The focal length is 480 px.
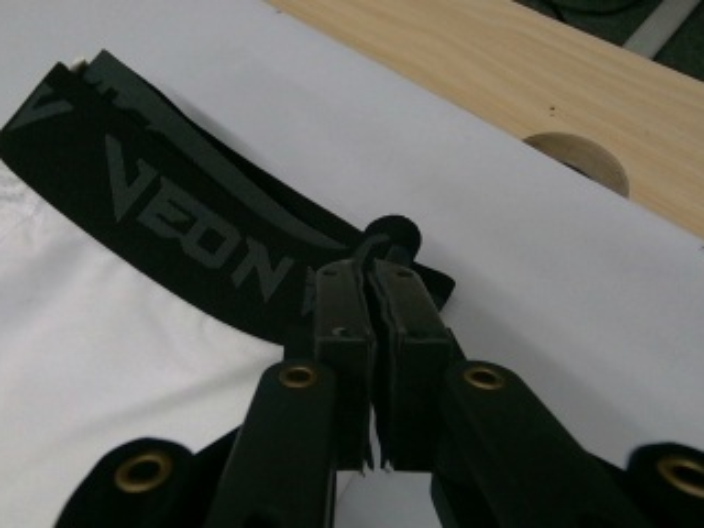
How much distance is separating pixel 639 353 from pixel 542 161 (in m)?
0.073

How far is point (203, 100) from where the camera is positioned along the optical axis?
0.199m

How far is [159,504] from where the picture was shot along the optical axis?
0.168 feet

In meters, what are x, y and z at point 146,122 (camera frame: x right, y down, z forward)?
(-0.063, -0.044, 0.141)

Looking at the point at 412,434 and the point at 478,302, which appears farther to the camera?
the point at 478,302

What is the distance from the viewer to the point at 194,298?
5.38 inches

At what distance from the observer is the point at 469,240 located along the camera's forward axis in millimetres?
165

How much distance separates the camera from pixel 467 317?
15.2 centimetres

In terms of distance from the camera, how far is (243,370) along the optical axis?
0.143 m

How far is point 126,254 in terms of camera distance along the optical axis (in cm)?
13.7

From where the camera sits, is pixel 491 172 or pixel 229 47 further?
pixel 229 47

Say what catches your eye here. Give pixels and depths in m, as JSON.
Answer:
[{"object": "black elastic", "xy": [212, 236], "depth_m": 0.140}]

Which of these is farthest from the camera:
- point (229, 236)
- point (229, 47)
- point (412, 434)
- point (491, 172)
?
point (229, 47)

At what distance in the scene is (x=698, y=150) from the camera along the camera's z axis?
8.15 inches

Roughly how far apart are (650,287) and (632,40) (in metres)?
1.203

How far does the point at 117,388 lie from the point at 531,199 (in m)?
0.150

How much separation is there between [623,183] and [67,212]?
20.6cm

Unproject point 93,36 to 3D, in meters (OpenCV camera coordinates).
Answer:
(-0.125, -0.110, 0.220)
